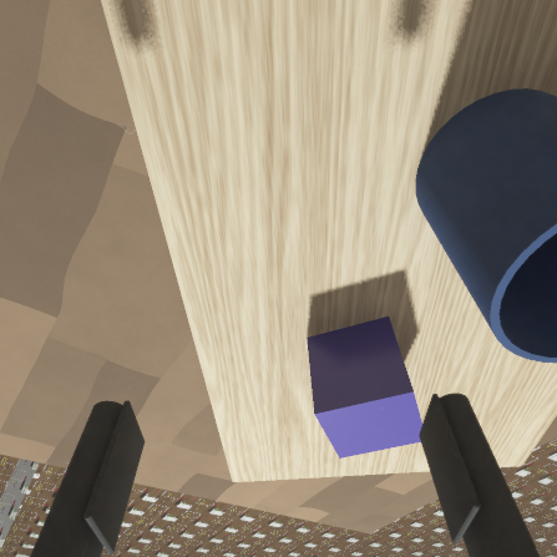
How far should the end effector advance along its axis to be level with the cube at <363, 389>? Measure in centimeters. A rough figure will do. 7cm
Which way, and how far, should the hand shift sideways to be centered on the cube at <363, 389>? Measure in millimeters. 45mm to the right
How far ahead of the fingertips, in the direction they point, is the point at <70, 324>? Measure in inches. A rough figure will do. 5in
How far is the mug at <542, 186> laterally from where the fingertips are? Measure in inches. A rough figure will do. 3in to the right
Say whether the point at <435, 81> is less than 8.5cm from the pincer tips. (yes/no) No
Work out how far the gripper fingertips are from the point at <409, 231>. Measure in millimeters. 133mm
